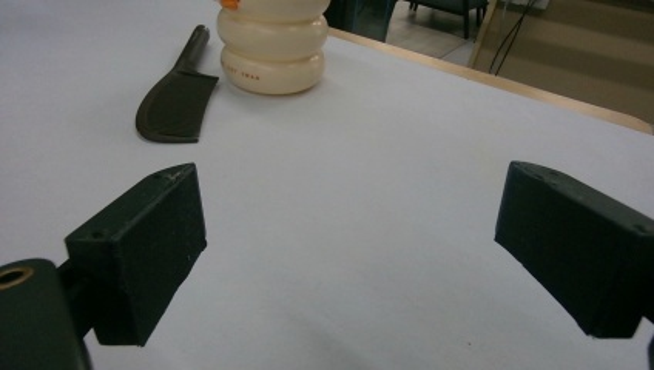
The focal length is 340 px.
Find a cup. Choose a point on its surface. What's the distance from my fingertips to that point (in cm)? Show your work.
Where the fingertips would meet: pixel (353, 204), depth ≈ 11.2 cm
Cup: pixel (272, 48), depth ≈ 28.6 cm
Forward = object depth - fingertip depth = 28.6 - 11.2 = 17.4 cm
Right of the fingertips ≈ -5.5 cm
Down from the fingertips ≈ -12.3 cm
Total distance = sqrt(forward^2 + right^2 + down^2) = sqrt(17.4^2 + (-5.5)^2 + (-12.3)^2) = 22.0 cm
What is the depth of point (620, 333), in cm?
7.1
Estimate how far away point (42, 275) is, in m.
0.057
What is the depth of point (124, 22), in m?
0.437
